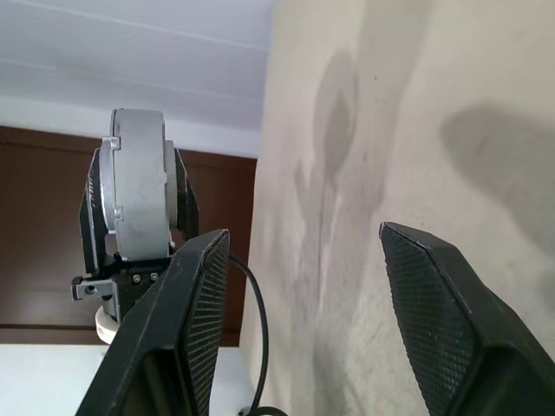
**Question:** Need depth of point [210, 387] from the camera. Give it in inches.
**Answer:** About 3.1 in from the camera.

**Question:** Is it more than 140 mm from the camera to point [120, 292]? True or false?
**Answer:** true

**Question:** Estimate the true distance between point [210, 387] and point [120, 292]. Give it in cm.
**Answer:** Somewhere around 12.7 cm.

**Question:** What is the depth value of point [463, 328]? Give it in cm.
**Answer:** The depth is 6.3 cm.

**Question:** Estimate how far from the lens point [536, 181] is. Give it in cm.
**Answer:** Somewhere near 11.1 cm.

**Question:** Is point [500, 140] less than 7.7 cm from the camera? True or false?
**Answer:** false

